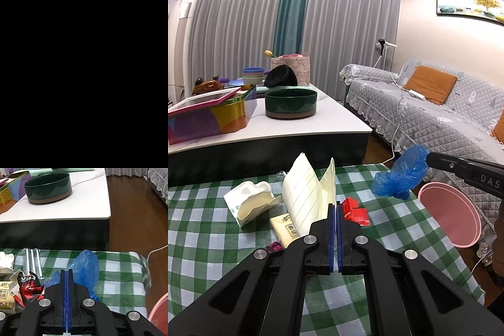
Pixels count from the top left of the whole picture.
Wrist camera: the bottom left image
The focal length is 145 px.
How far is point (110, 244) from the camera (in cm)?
84.9
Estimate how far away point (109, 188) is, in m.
1.58
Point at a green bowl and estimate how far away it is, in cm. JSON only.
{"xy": [48, 188], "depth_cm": 37.3}
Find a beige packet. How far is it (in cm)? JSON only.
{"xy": [2, 294], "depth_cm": 26.6}
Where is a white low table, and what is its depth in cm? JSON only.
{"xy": [66, 202], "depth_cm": 38.6}
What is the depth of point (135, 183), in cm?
162.8
